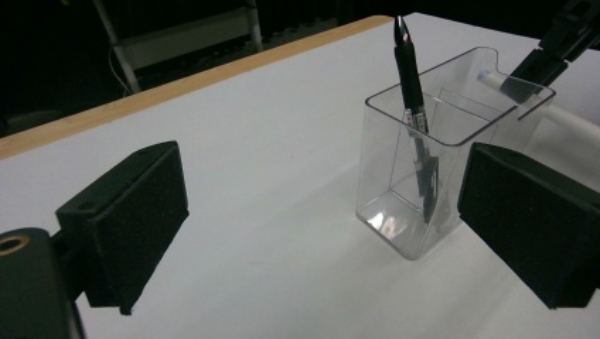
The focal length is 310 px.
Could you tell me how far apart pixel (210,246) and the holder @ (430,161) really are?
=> 168 mm.
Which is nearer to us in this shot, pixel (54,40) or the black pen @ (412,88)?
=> The black pen @ (412,88).
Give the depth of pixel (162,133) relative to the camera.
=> 353 mm.
